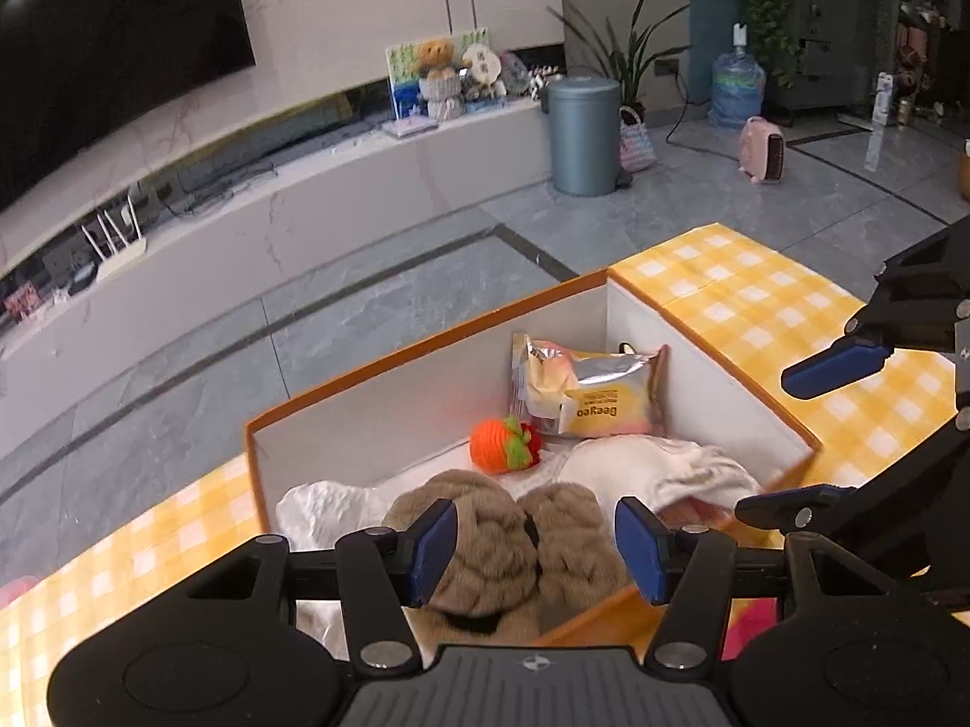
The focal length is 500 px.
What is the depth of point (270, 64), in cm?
115.8
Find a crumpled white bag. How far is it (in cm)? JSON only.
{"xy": [324, 512], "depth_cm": 23.6}
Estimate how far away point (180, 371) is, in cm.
116.4
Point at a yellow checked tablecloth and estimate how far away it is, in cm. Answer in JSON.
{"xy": [754, 298], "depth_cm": 52.0}
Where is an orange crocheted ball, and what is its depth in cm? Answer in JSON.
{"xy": [501, 447], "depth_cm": 35.4}
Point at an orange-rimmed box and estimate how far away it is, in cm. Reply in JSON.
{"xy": [425, 372], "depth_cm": 34.3}
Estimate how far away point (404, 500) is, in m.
0.237
